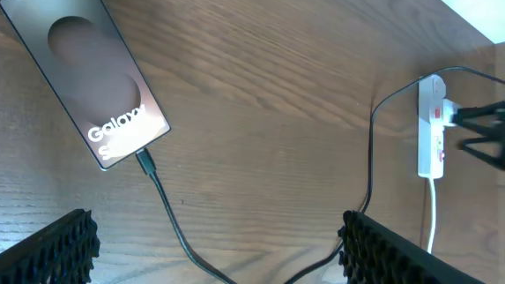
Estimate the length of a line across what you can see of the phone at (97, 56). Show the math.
True size ≈ 7.5 cm
Opposite edges: (50, 85), (124, 41)
Apparent size = sqrt((124 - 50)^2 + (85 - 41)^2) = 86 px
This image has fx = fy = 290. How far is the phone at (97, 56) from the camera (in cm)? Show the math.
Distance = focal length * true size / apparent size = 290 * 7.5 / 86 = 25.3 cm
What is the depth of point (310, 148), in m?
0.413
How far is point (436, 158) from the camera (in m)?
0.562
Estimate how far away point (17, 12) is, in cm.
22.9
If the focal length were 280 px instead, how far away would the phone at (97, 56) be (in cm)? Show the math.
Distance = focal length * true size / apparent size = 280 * 7.5 / 86 = 24.4 cm
